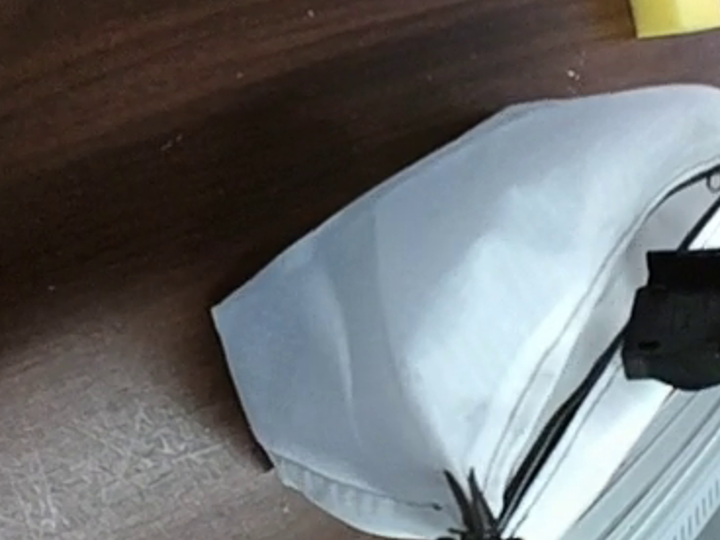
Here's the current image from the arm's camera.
[request] What distance separates the surface at (431, 405) from the camera (inches)? Digits only.
[reply] 4.6
[request] Give me the range from the camera to the surface at (370, 149). (in inches) Digits only.
[reply] 9.1
[request] I want to know how far the surface at (409, 243) is from the camera. (in inches) Digits only.
[reply] 5.9
[request] Of the surface at (560, 357) and the surface at (163, 24), which is a longer way from the camera?
[reply] surface at (163, 24)
[request] Would you say the surface at (10, 200) lies more than 3 inches from where the camera is? Return a boolean.
[reply] true
[request] how far away is the surface at (116, 315) from the camera in this shot
(in inches) Digits only.
[reply] 7.2
